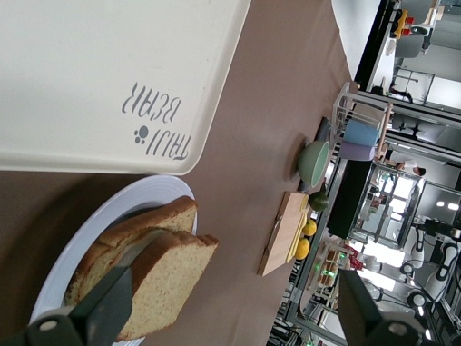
If this photo were flipped top-to-bottom, on which side of centre would the plate at <152, 192> be: right or left?

Left

Which way, right or left, should the tray at <102, 37> be pushed, as seen from the camera, to bring it to the middle of the picture?

Right

